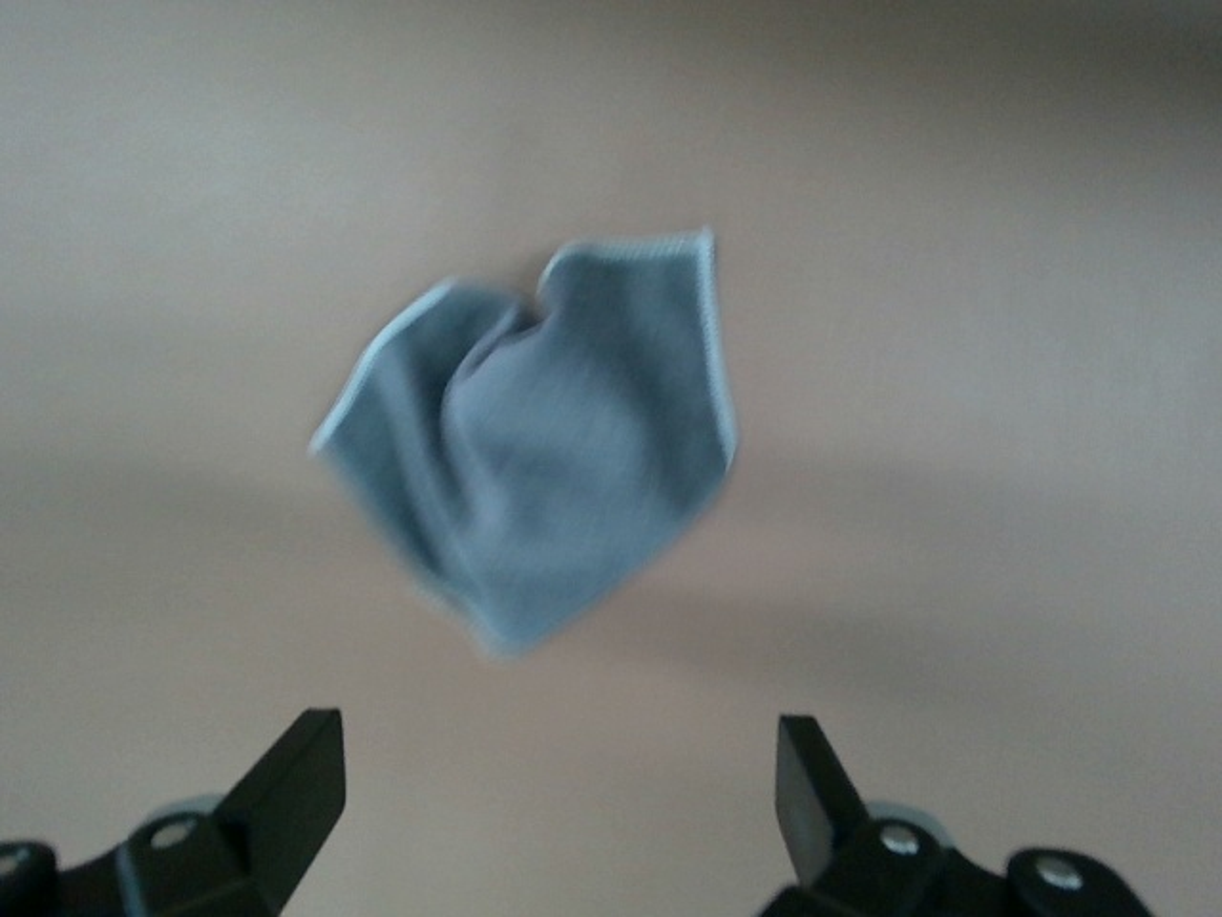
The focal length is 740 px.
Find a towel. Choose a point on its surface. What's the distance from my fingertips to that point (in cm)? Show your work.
Where the fingertips would meet: at (567, 730), depth ≈ 16.4 cm
Towel: at (527, 449), depth ≈ 35.6 cm
Forward = object depth - fingertip depth = 35.6 - 16.4 = 19.2 cm
Right of the fingertips ≈ -3.1 cm
Down from the fingertips ≈ -6.5 cm
Total distance = sqrt(forward^2 + right^2 + down^2) = sqrt(19.2^2 + (-3.1)^2 + (-6.5)^2) = 20.5 cm
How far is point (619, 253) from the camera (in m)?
0.360
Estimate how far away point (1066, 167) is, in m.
0.358
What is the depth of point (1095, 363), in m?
0.374
